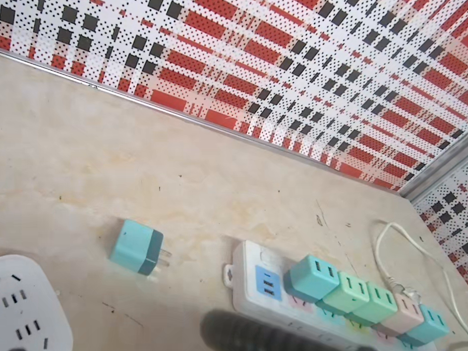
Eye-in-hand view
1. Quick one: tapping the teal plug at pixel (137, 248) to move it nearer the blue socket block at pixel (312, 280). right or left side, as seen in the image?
left
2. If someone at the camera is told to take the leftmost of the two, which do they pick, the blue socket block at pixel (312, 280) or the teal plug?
the teal plug
